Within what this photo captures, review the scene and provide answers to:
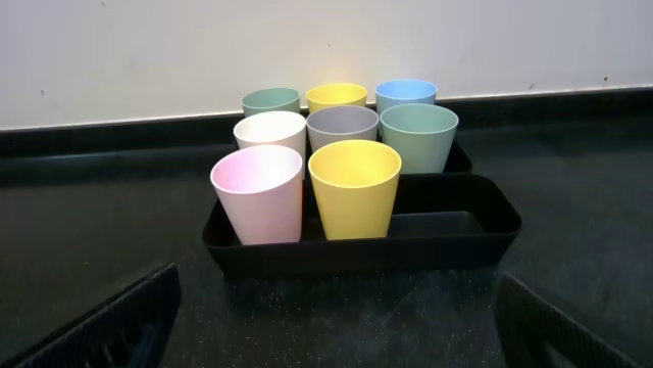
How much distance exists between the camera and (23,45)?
443 millimetres

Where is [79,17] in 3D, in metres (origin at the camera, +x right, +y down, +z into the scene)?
(-0.311, -0.216, 0.425)

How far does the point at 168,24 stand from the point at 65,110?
0.216 m

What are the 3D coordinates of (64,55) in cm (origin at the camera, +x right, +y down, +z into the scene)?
(-34.9, -17.7, 44.9)

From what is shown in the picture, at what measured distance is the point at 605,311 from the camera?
0.240m

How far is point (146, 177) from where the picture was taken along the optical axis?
45.3 cm

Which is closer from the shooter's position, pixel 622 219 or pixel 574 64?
pixel 622 219

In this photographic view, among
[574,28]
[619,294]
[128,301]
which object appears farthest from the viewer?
[574,28]

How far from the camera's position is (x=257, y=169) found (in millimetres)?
305

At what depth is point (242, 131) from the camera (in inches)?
13.85

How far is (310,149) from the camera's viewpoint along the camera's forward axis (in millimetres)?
371

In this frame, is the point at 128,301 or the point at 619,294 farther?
the point at 619,294

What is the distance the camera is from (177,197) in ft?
1.339

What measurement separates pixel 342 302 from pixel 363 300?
0.057 feet

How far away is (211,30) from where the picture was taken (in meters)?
0.433

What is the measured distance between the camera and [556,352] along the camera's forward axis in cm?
7.3

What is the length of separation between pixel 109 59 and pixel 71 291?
31.7 centimetres

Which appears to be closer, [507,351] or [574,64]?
[507,351]

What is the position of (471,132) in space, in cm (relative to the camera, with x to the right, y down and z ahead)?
(22.4, -7.7, 48.4)

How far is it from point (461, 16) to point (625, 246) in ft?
1.036

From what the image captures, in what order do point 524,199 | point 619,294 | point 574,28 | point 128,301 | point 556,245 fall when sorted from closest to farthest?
1. point 128,301
2. point 619,294
3. point 556,245
4. point 524,199
5. point 574,28

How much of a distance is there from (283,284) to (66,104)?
446 millimetres

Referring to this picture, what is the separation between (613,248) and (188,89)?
1.711ft
